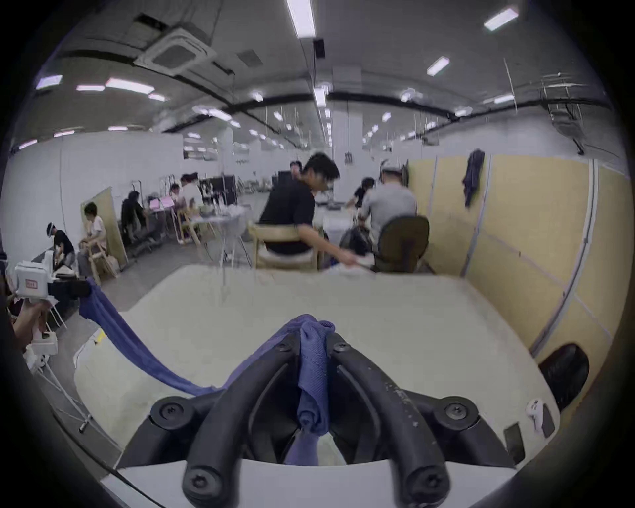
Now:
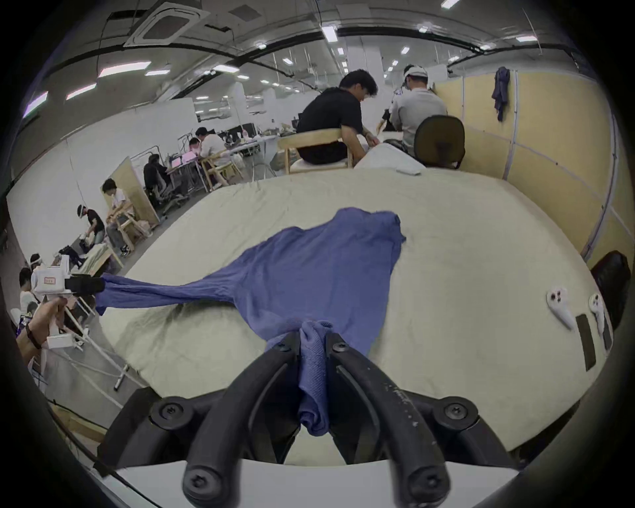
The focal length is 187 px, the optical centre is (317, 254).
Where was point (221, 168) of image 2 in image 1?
[195, 223]
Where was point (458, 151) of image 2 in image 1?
[421, 246]
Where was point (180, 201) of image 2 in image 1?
[151, 246]
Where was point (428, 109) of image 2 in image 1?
[396, 206]
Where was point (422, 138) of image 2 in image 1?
[387, 235]
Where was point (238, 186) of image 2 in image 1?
[206, 269]
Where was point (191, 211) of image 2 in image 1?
[160, 288]
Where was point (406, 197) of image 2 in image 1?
[358, 321]
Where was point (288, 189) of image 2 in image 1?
[252, 292]
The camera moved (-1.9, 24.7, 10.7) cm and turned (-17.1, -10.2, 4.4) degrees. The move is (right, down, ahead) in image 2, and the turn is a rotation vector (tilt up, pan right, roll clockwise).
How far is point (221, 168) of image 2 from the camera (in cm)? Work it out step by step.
In image 1: (195, 223)
Lens distortion: too large to triangulate
Depth ~ 282.0 cm
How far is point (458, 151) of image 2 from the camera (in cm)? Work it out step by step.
In image 1: (421, 246)
Lens distortion: too large to triangulate
Depth ~ 95.3 cm
